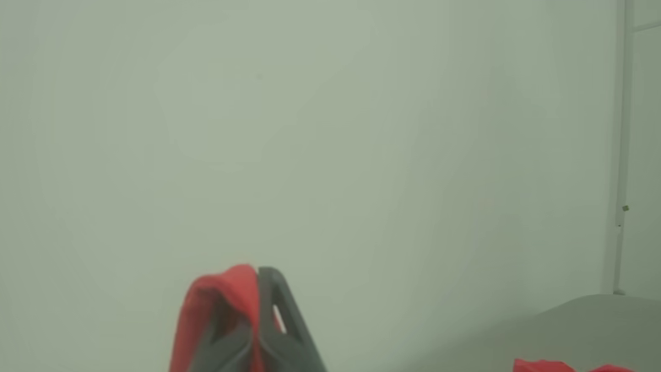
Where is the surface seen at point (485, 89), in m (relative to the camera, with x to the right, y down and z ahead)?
(0.371, -0.227, 1.107)

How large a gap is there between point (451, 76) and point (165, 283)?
77.0cm

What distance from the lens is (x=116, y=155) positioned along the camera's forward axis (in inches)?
21.99

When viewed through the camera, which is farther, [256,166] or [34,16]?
[256,166]

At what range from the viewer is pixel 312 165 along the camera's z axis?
783 mm

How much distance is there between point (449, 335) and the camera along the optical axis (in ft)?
3.47

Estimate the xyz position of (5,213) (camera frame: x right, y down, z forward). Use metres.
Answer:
(-0.409, 0.030, 0.463)

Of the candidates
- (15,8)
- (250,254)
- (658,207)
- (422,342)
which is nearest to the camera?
(15,8)

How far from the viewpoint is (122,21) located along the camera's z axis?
1.861 feet

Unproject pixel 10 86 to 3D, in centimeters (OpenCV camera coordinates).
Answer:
(-39.5, -12.9, 47.4)

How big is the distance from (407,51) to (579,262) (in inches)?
39.85

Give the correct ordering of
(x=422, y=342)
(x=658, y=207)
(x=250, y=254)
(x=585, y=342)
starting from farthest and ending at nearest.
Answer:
(x=658, y=207) → (x=422, y=342) → (x=585, y=342) → (x=250, y=254)

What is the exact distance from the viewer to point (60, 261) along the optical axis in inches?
19.85

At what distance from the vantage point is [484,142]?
1.12m

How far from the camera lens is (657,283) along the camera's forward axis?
1.25m

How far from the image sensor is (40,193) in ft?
1.61

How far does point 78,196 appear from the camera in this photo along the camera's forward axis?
0.52 m

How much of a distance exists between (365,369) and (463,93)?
67.1 centimetres

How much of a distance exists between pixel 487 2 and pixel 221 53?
2.333 feet

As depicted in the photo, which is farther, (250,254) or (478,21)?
(478,21)

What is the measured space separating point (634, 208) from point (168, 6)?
1.32 metres

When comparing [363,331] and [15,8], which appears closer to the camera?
[15,8]

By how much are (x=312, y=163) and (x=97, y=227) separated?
39.3cm
